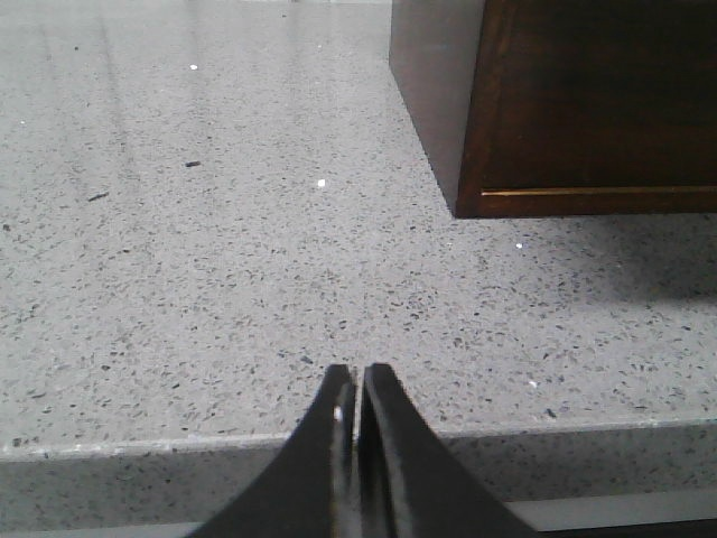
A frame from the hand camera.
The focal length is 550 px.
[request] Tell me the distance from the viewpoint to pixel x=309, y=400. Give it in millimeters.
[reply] 178mm.
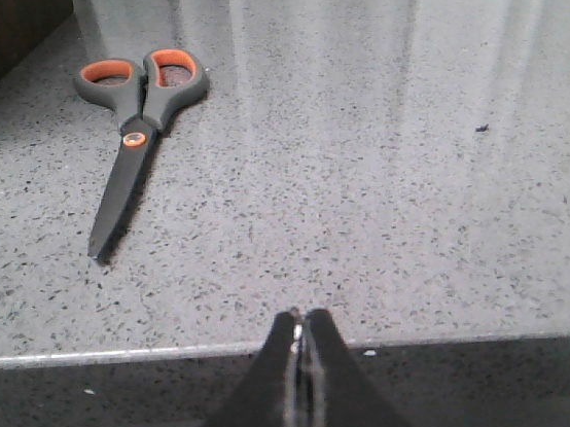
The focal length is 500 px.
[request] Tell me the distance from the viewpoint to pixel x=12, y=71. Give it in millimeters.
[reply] 346mm.
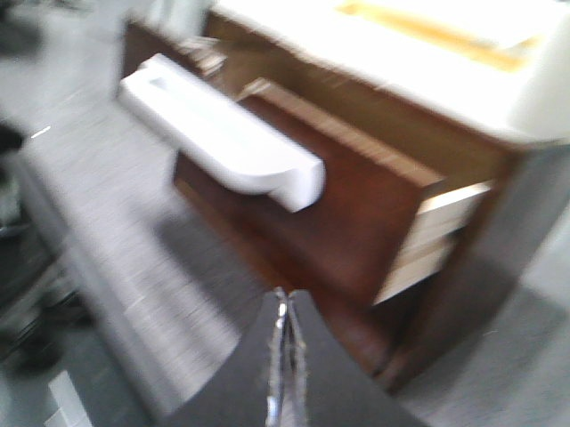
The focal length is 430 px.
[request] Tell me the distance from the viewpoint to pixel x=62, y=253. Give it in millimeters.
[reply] 438mm.
